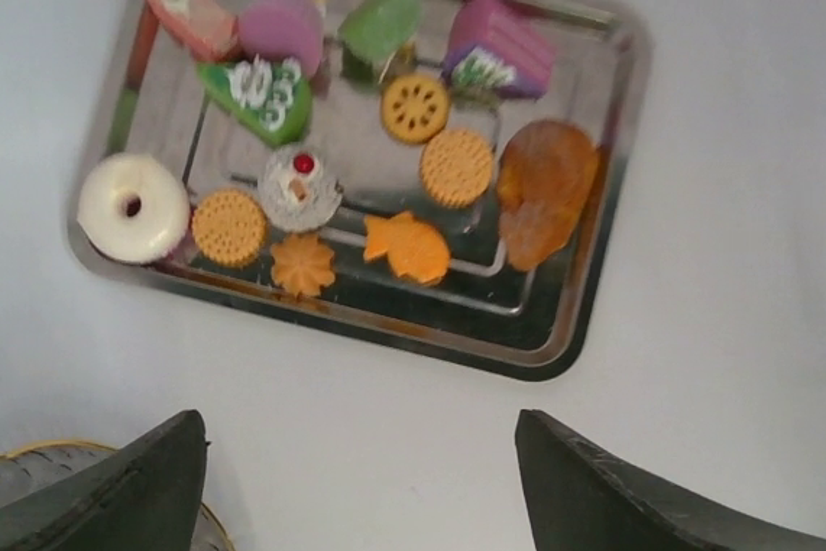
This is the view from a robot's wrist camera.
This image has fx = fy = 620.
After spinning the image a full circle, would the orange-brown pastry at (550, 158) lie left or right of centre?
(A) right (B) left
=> A
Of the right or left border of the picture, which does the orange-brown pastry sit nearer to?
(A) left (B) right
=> B
